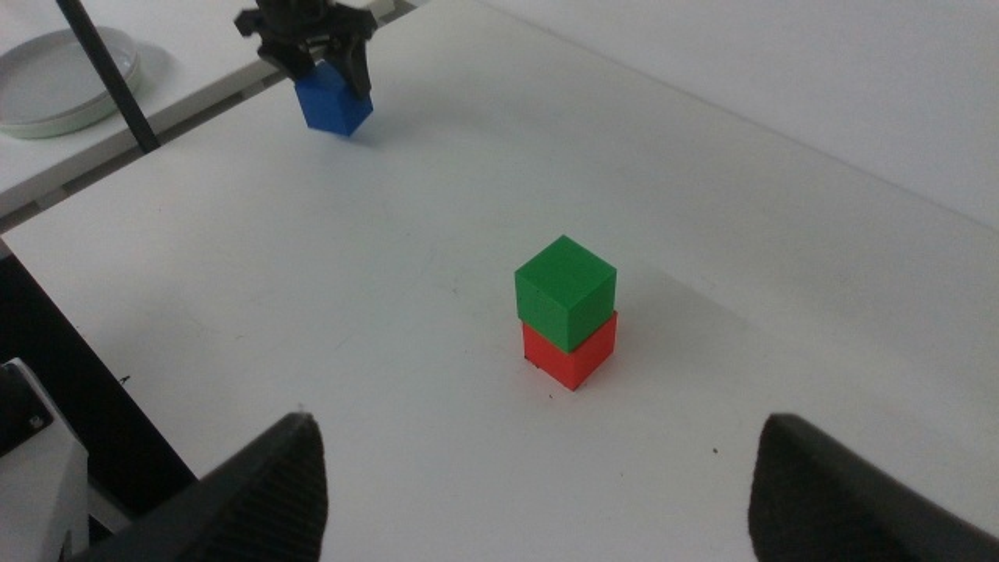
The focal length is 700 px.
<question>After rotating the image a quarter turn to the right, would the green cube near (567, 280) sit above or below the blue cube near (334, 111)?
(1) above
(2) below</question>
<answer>2</answer>
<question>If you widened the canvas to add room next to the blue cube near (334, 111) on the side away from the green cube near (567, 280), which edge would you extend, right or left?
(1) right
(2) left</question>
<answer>2</answer>
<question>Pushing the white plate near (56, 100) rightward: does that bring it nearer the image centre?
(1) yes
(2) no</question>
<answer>1</answer>
